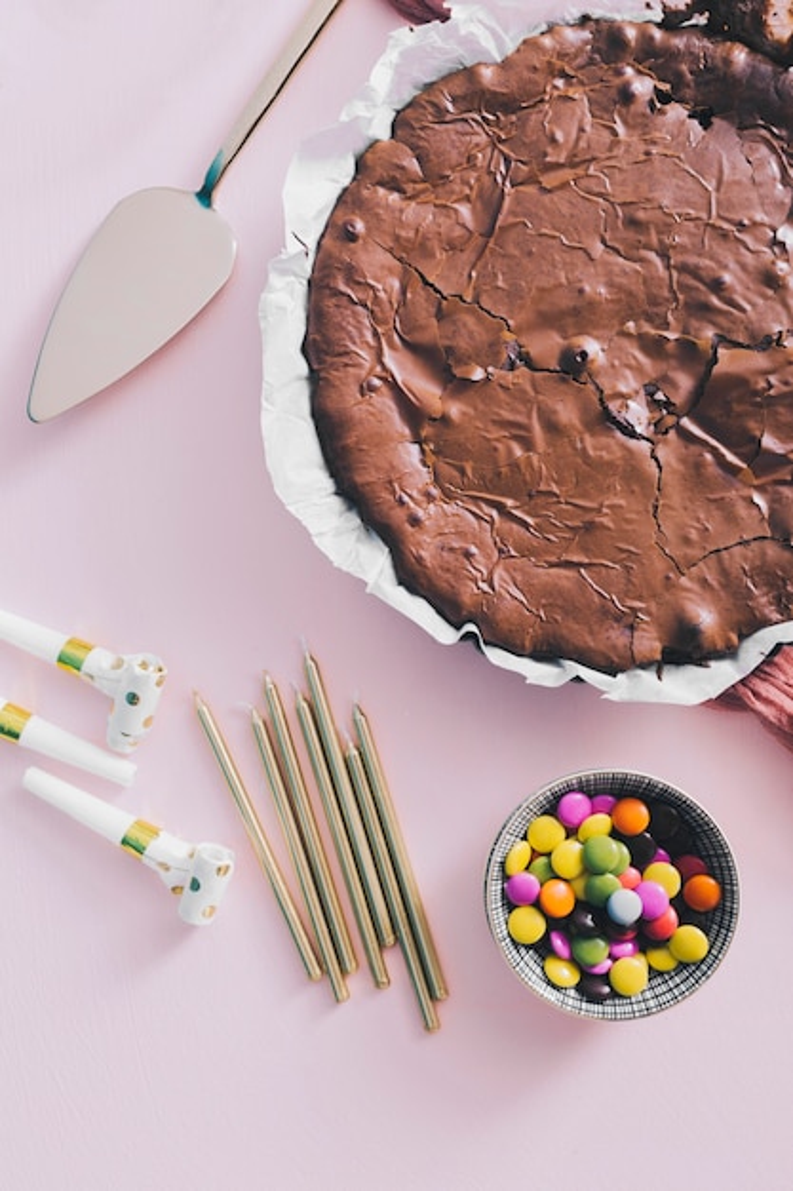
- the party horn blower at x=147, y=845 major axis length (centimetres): 9
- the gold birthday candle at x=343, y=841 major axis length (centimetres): 11
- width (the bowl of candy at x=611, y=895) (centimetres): 9
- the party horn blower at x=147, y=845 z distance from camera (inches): 25
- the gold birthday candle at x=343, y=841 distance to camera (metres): 0.64
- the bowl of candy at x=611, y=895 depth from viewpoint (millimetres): 610
